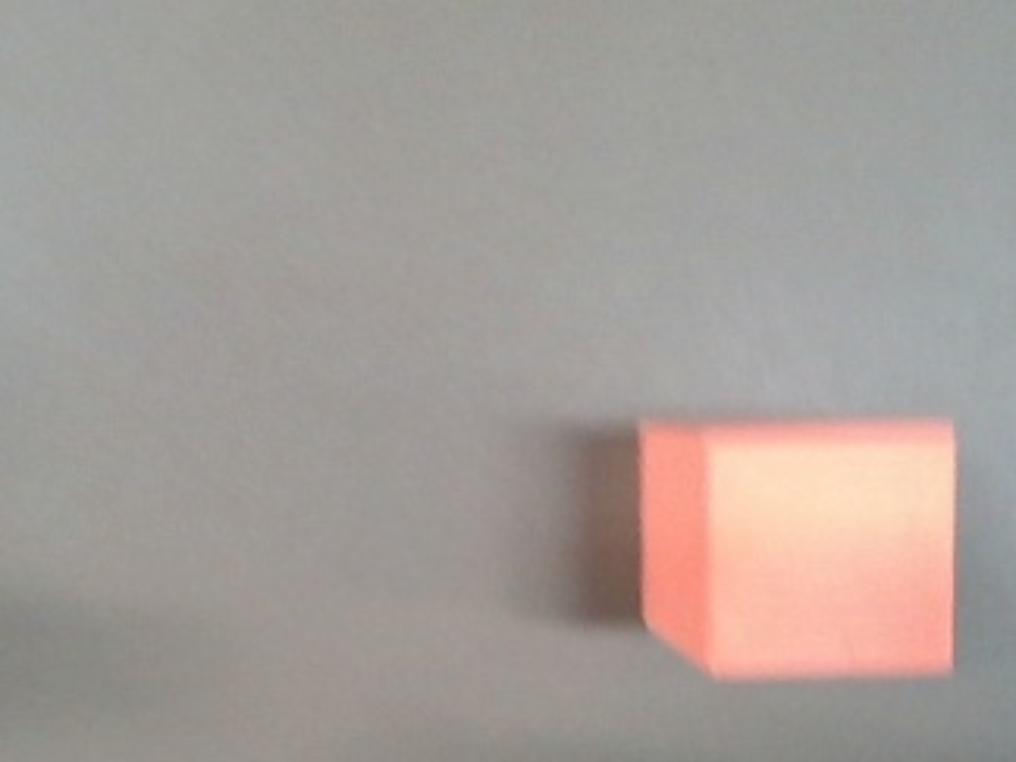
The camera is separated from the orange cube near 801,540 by 29.5 centimeters.
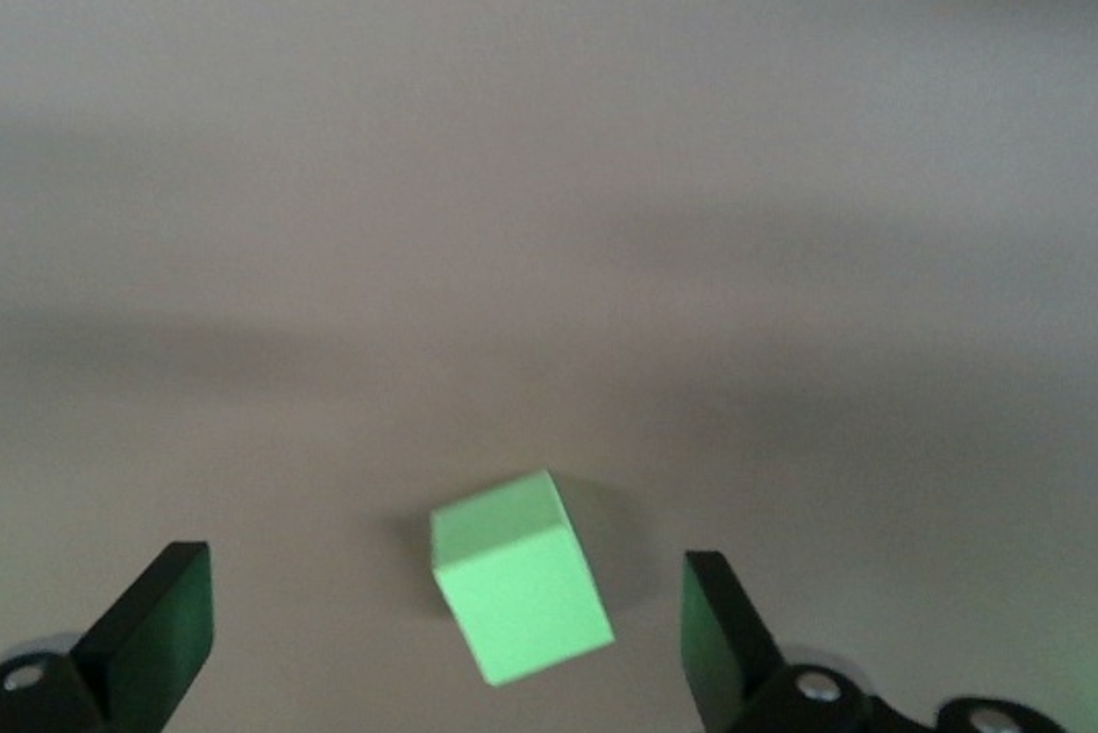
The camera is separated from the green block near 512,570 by 33.6 centimeters.
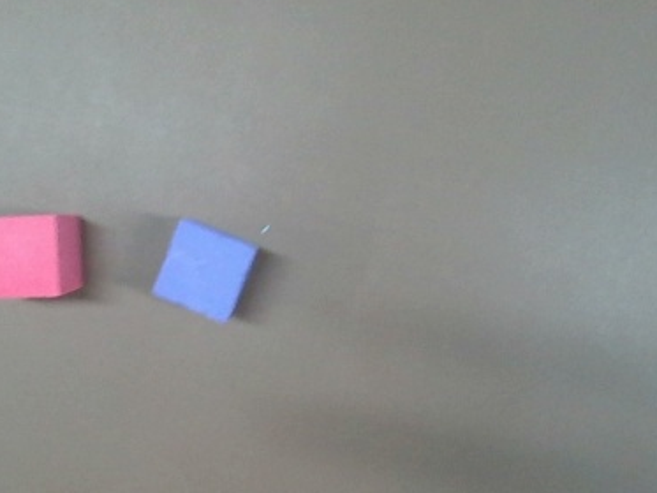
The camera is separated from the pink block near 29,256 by 49.7 centimeters.
